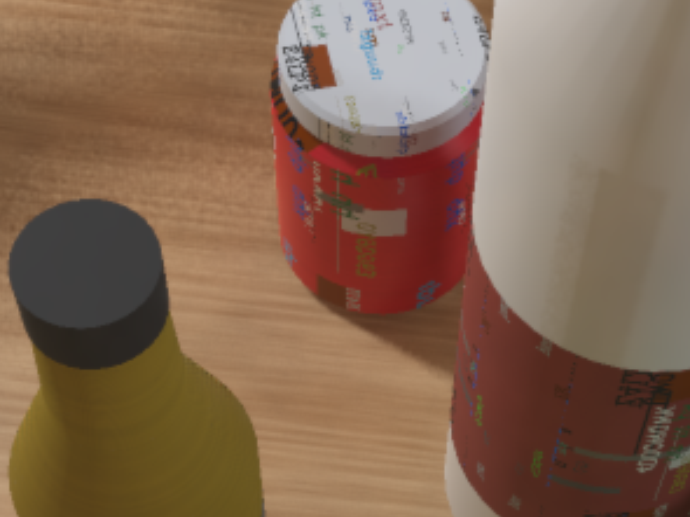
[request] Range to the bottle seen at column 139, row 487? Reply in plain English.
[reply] Somewhere near 40.8 cm.
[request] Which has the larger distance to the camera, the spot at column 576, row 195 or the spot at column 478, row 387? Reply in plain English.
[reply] I think the spot at column 478, row 387.
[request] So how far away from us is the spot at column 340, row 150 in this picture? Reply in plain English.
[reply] It's roughly 54.6 cm from the lens.
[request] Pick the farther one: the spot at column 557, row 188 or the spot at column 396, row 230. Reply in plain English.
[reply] Probably the spot at column 396, row 230.
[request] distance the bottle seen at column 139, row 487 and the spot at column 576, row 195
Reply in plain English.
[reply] That's roughly 11.7 cm.
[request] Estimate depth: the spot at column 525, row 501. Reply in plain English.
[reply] The spot at column 525, row 501 sits about 51.9 cm away.
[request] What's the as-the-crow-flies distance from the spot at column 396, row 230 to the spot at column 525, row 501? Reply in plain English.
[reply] Roughly 10.1 cm in a straight line.
